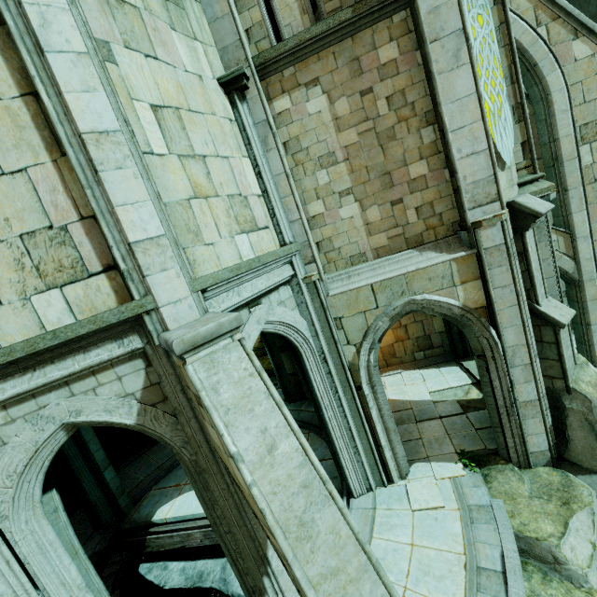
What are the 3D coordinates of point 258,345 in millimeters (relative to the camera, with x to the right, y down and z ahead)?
(-4111, 4885, 30953)

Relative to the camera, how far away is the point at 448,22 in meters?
5.74

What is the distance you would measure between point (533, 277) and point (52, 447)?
387 inches

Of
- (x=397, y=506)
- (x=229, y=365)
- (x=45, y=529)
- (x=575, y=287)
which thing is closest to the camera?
(x=229, y=365)

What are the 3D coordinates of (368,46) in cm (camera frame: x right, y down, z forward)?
(153, -547, 648)

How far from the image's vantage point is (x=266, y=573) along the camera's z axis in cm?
525

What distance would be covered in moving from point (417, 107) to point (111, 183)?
6.36m

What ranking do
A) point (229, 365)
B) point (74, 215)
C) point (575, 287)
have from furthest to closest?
point (575, 287)
point (74, 215)
point (229, 365)

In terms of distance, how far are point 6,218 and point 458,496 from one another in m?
10.4

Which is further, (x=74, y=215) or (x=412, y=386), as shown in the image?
(x=412, y=386)

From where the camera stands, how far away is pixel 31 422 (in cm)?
427

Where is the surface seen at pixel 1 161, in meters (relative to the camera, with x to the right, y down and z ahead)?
(-3.87, -1.78, 3.89)

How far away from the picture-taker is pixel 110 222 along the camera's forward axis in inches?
158

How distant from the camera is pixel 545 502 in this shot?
21.9 feet

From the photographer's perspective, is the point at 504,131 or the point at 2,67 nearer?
the point at 2,67

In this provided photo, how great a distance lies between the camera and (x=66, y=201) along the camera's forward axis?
13.4ft

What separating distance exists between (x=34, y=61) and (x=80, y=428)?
10.6 meters

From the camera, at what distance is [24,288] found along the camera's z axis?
13.5ft

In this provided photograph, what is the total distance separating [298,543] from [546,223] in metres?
8.67

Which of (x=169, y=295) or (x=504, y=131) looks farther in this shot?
(x=504, y=131)

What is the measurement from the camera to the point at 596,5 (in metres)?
14.9

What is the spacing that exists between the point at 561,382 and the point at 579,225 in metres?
6.94

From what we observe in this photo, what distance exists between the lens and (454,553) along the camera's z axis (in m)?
6.27
